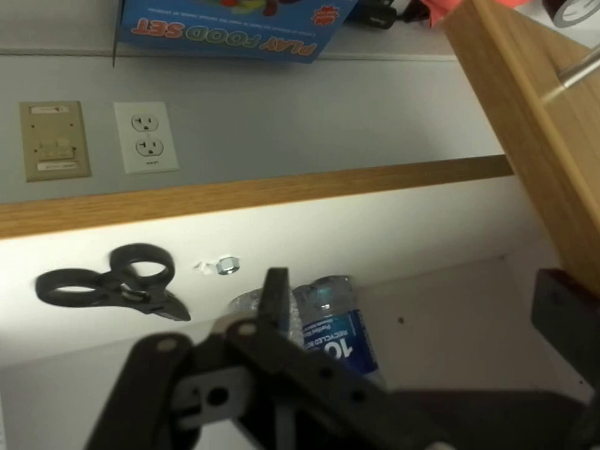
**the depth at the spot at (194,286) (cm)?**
36.2 centimeters

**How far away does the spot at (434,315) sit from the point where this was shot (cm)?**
63.6 centimeters

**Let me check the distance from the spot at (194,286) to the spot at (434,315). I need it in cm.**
39.3 centimeters

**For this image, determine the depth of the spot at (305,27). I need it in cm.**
60.4 centimeters

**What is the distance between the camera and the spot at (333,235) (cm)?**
34.8 centimeters

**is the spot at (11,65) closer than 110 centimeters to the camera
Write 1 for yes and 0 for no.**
1

